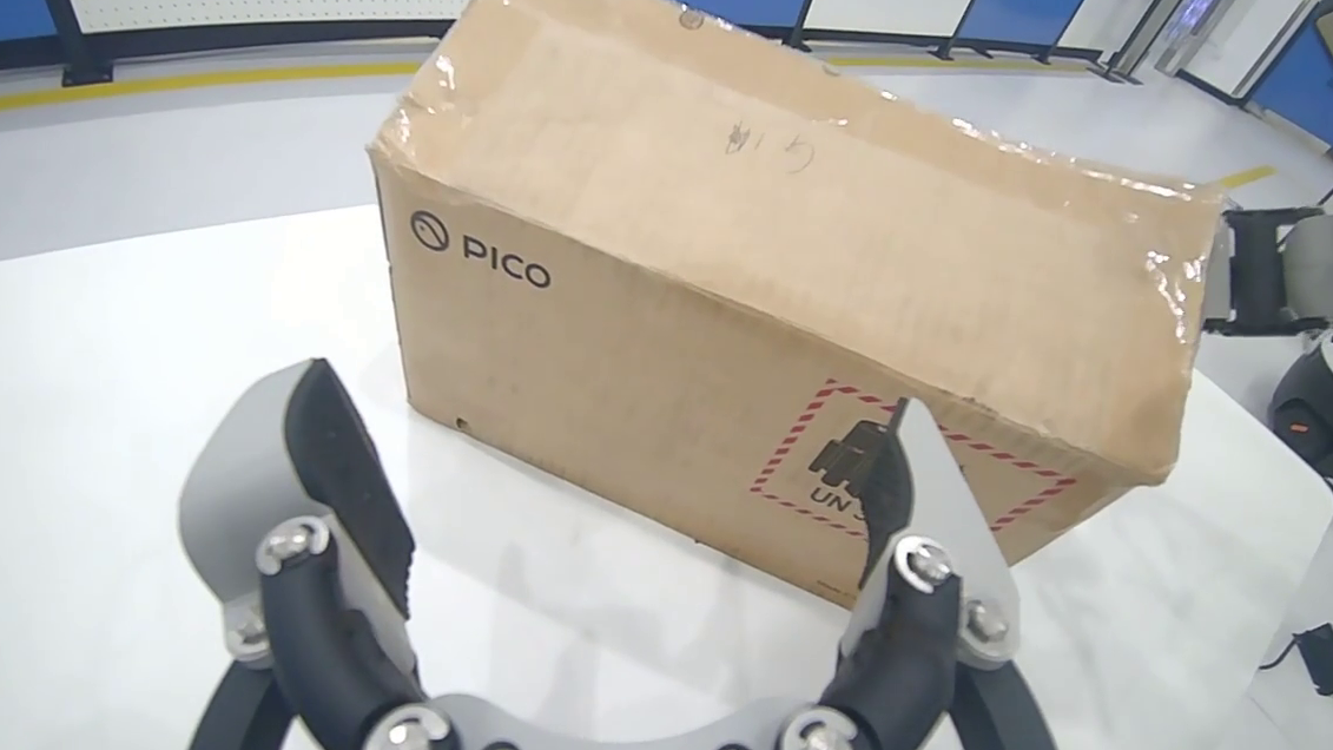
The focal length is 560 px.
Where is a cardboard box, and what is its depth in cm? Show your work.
Location: (678, 261)
Edges: (374, 164), (1176, 451)
Span in the image = sqrt((1176 - 374)^2 + (451 - 164)^2) = 852 px
Physical span: about 30.2 cm
Depth = focal length * physical span / span in the image = 560 * 30.2 / 852 = 19.8 cm
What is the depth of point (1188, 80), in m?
4.470
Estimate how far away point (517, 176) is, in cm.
20.6
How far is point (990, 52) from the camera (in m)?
3.761
